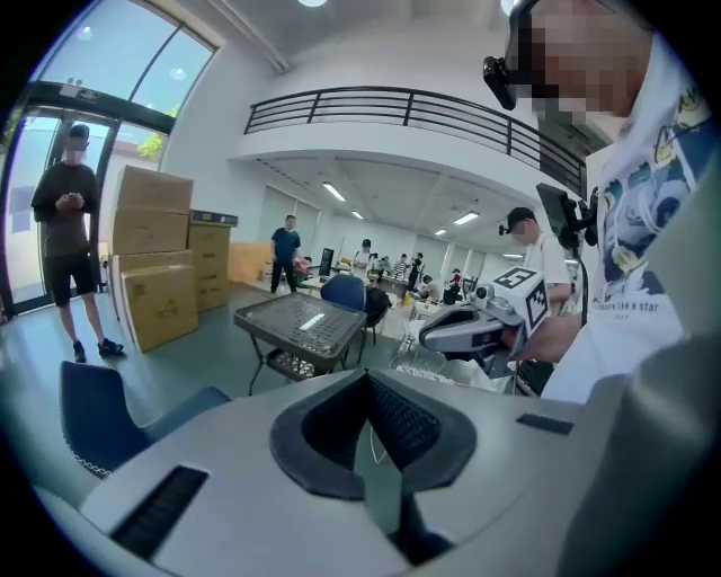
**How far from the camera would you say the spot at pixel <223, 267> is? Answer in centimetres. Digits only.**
192.5

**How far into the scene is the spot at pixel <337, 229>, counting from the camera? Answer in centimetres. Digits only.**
552.6

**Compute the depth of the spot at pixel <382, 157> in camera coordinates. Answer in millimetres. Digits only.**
2003

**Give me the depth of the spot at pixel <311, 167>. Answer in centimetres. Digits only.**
324.2

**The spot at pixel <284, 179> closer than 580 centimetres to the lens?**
Yes.

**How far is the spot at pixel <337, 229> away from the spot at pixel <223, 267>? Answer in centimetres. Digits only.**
411.9

